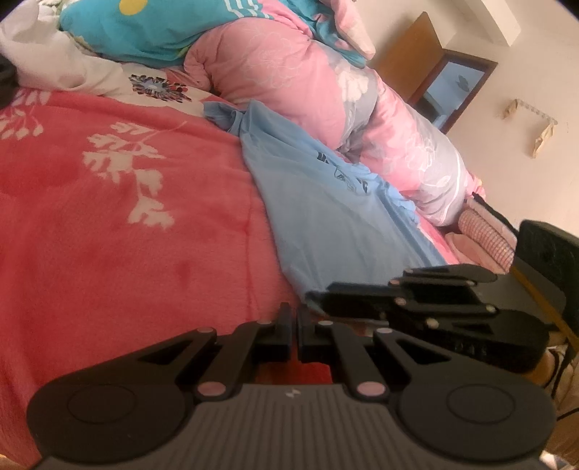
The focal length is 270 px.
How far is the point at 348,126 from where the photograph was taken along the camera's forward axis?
1.970ft

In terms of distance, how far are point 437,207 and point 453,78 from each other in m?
2.530

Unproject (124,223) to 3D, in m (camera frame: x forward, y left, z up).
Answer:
(0.126, 0.090, 0.013)

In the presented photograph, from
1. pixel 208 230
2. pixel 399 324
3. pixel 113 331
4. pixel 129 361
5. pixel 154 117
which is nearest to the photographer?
pixel 129 361

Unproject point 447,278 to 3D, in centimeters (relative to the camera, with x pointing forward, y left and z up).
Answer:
(18.7, -12.3, -2.4)

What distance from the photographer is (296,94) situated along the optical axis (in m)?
0.469

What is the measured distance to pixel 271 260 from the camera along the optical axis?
0.625 ft

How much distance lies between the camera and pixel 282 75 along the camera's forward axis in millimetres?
439

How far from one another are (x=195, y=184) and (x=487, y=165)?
7.090 ft

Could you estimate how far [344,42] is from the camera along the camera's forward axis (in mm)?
502

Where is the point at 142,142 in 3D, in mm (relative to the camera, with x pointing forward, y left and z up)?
(202, 132, 93)

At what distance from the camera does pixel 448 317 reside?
5.26 inches

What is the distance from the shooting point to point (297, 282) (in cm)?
18.4

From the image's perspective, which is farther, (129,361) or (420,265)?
(420,265)

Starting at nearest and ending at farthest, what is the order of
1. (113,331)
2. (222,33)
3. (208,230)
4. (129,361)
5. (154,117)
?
(129,361)
(113,331)
(208,230)
(154,117)
(222,33)

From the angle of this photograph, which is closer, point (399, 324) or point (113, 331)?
point (113, 331)

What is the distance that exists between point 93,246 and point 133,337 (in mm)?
49

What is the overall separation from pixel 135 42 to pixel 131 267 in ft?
1.535

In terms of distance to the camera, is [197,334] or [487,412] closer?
[487,412]

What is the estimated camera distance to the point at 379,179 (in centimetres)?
65.6

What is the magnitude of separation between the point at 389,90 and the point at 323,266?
617 mm

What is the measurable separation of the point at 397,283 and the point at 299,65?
0.476 meters

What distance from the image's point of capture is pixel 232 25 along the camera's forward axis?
0.353 metres
